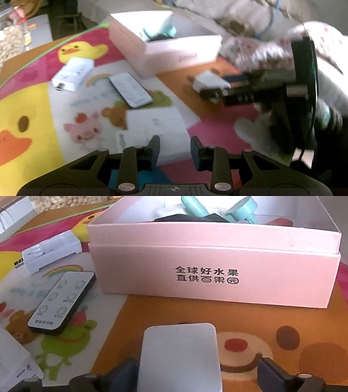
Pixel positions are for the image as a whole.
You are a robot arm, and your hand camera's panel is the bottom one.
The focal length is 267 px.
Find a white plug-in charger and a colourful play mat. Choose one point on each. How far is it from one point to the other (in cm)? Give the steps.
White plug-in charger: pixel (180, 367), depth ≈ 13.0 cm
Colourful play mat: pixel (299, 344), depth ≈ 17.5 cm
Difference in the image plane ≈ 8.0 cm
Depth difference = 17.5 − 13.0 = 4.5 cm
Distance = √(difference in the image plane² + depth difference²) = √(8.0² + 4.5²) = 9.2 cm
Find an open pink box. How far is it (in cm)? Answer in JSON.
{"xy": [214, 276], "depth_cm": 20.5}
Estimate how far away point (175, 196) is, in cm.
33.6
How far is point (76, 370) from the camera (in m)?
0.170
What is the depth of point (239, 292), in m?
0.207
